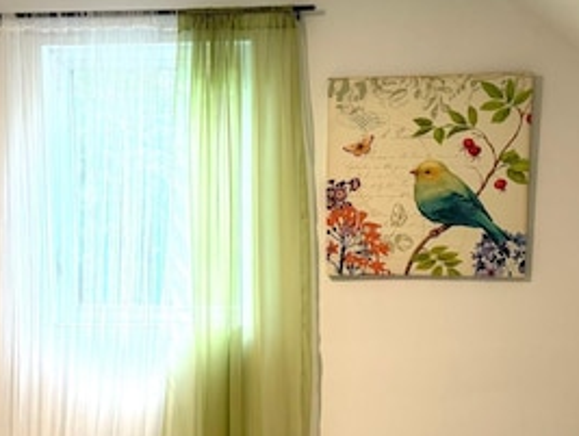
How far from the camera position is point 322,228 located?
3.46m

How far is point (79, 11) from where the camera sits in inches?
140

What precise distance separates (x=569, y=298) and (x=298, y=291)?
0.91 m

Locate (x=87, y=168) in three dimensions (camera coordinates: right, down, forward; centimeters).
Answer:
(-70, -17, 352)

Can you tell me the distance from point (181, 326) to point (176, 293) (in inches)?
4.5

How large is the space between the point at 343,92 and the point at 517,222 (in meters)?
0.72

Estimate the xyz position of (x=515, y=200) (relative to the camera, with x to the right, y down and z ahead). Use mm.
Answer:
(743, -53, 3354)

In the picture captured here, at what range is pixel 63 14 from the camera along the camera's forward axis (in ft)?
11.6

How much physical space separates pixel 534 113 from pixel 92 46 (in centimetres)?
152

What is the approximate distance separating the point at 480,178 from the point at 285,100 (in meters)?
0.70

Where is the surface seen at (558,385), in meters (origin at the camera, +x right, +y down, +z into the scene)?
(0.91, 0.57, 3.38)

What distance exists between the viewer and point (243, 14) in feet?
11.3

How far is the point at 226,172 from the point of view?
3431mm

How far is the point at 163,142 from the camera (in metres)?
3.50

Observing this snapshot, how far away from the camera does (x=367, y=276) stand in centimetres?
344

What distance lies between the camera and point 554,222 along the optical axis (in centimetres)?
337

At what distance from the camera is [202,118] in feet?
11.3

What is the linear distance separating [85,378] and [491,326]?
143 cm
